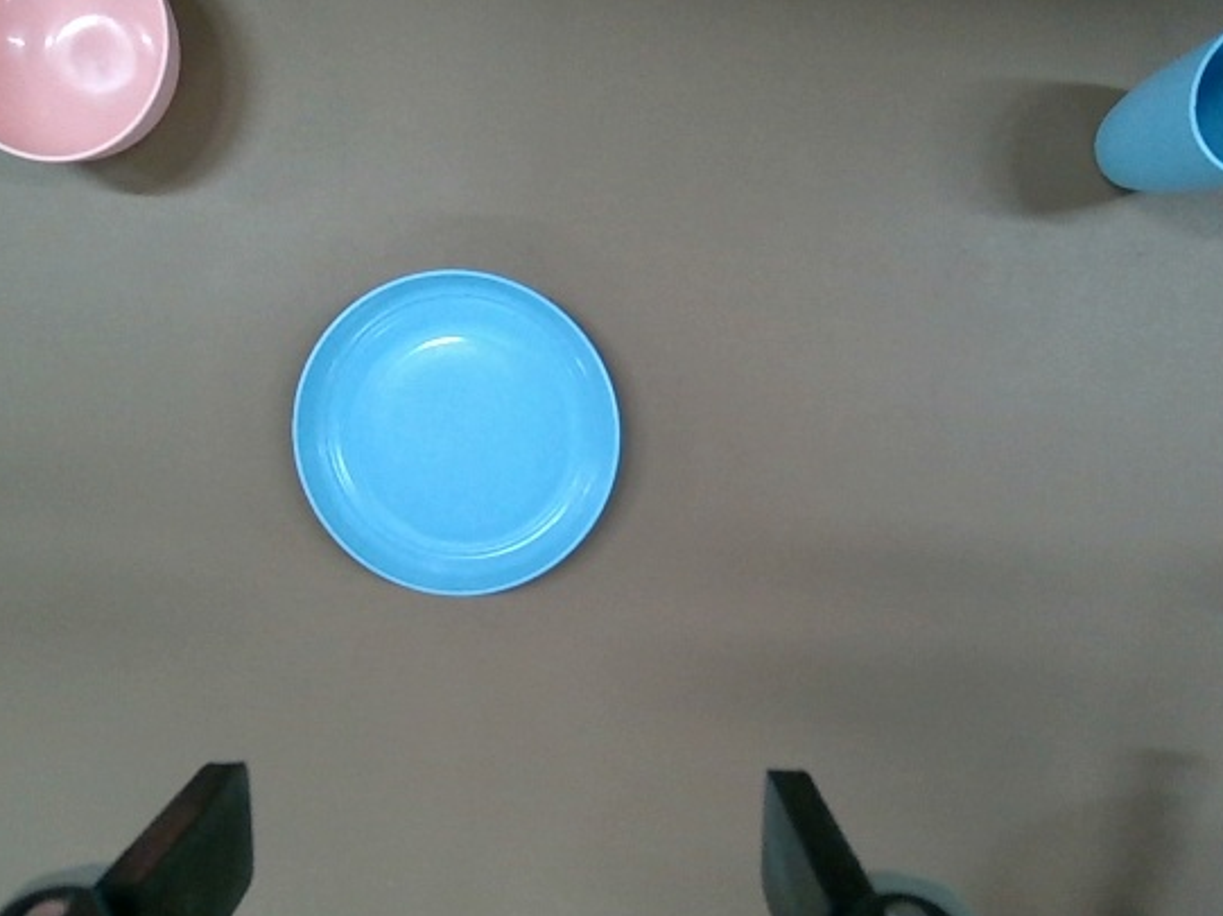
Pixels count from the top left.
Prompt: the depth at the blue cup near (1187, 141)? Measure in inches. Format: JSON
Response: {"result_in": 17.2}

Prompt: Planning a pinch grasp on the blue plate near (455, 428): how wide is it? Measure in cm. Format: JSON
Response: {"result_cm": 19.9}

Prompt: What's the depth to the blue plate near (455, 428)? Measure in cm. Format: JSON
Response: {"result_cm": 54.7}

